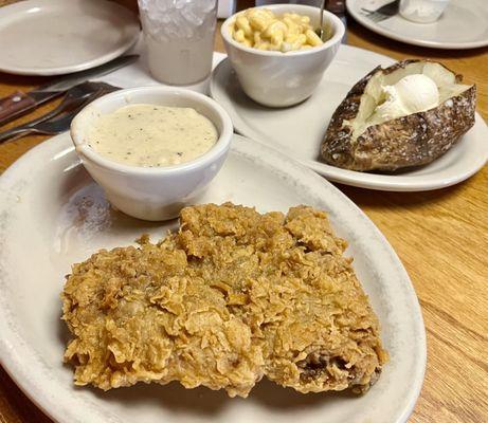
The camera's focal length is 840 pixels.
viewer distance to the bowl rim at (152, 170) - 21.0 inches
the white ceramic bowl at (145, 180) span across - 3.8 inches
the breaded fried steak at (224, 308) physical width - 4.2 inches
